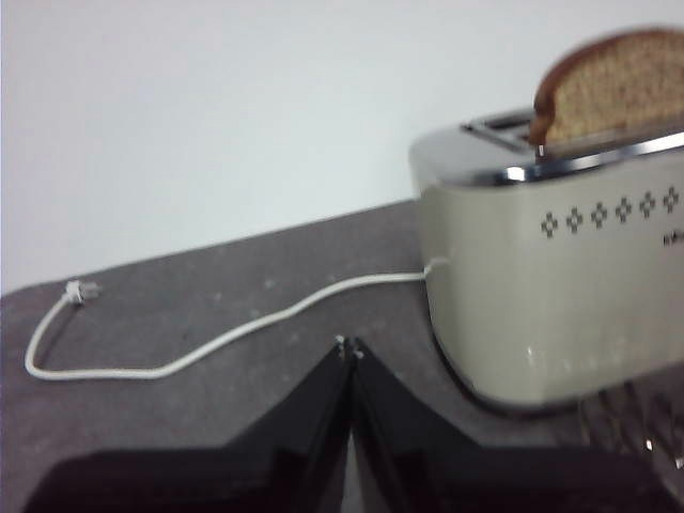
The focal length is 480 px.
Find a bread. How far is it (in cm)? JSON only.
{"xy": [621, 82], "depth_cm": 25.6}
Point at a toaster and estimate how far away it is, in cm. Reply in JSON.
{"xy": [552, 245], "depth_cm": 26.1}
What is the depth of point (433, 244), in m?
0.33
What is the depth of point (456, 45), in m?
0.72
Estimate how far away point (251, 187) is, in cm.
76.2
